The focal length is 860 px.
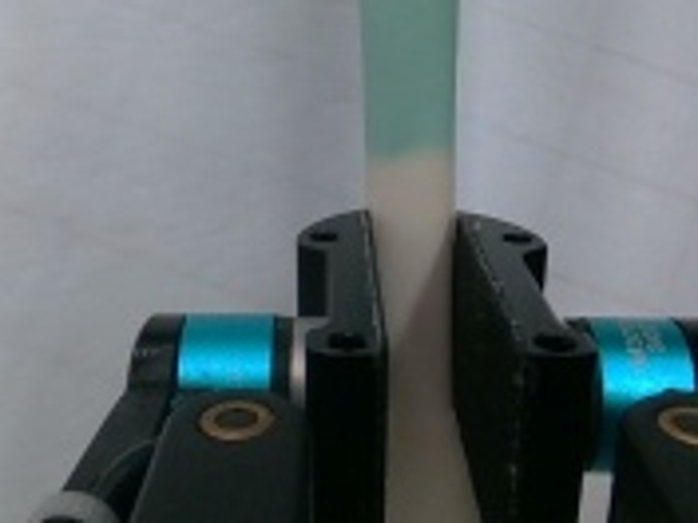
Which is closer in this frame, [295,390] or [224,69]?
[295,390]

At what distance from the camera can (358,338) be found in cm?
7.9

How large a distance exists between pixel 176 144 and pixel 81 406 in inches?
1.78

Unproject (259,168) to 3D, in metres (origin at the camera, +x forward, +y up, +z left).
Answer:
(0.143, 0.016, 0.015)

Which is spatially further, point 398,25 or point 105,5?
point 105,5

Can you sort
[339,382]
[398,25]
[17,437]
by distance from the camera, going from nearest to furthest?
1. [339,382]
2. [398,25]
3. [17,437]

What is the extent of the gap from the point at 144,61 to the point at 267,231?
3.6 cm

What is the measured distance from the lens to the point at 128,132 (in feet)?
0.470

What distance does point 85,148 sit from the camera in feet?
0.469

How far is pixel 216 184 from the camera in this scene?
0.466ft

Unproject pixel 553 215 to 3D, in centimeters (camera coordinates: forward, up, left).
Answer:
(14.2, 0.8, -3.3)

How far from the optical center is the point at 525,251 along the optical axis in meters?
0.096

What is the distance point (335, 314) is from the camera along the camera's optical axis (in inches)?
3.28

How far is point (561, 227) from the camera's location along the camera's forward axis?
5.57 inches

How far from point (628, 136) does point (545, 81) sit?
0.017 m

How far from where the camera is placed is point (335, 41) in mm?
146

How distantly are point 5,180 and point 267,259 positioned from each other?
0.151ft

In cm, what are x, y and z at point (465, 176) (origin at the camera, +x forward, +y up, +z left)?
(14.3, 1.4, -1.9)

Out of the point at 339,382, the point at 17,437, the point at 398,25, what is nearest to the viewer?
the point at 339,382

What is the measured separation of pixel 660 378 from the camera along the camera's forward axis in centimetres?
7.8

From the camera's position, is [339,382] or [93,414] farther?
[93,414]
